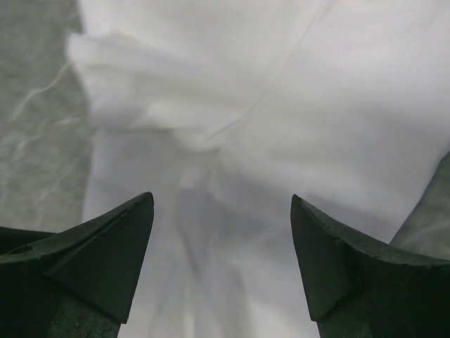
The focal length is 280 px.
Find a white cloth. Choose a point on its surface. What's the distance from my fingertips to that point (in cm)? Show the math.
Where the fingertips would meet: pixel (220, 202), depth ~ 14.9 cm
White cloth: pixel (233, 105), depth ~ 16.9 cm
Ahead = object depth - fingertip depth = 16.9 - 14.9 = 2.0 cm
Right of the fingertips ~ 0.7 cm
Down from the fingertips ~ -5.6 cm
Total distance = sqrt(ahead**2 + right**2 + down**2) = sqrt(2.0**2 + 0.7**2 + (-5.6)**2) = 6.0 cm
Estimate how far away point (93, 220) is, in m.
0.104
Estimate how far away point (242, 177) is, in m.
0.177
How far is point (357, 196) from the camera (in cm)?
15.6
